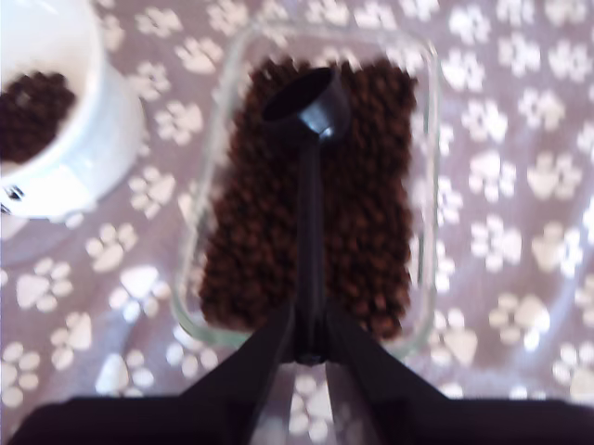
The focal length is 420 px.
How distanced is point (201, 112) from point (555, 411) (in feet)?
0.908

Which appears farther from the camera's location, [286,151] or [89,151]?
[89,151]

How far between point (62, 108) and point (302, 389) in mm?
208

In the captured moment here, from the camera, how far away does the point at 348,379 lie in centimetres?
9.0

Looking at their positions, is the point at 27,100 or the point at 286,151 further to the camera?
the point at 27,100

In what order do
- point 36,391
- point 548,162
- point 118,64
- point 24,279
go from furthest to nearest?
point 118,64, point 548,162, point 24,279, point 36,391

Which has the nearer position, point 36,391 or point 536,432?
point 536,432

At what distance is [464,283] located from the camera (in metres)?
0.250

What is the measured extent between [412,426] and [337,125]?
16.6 cm

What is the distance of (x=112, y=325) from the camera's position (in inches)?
9.27

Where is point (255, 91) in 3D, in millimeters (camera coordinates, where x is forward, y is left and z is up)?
(252, 29, 80)

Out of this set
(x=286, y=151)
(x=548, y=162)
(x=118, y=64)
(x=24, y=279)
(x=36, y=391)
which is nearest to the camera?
(x=286, y=151)

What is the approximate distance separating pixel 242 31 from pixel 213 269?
198 mm

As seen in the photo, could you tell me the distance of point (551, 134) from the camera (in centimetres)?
28.6

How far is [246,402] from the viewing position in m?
0.070

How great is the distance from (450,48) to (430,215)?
13.6 cm

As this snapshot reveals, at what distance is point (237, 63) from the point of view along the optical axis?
305 millimetres

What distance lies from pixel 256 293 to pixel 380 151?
0.107 meters

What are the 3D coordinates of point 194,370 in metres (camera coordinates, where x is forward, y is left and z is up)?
(0.233, 0.060, -0.081)

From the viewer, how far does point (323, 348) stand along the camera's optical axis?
11.5 centimetres

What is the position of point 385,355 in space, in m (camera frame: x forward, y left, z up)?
(0.094, -0.018, -0.029)

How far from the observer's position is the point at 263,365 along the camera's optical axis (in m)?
0.089

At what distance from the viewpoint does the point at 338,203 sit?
227 millimetres
